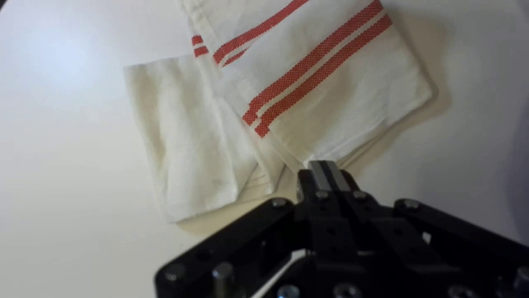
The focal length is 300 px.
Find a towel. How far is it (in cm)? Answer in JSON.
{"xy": [300, 80], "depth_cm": 24.2}
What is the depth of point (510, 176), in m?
0.248
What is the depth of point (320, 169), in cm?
15.8
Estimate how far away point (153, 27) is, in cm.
30.1
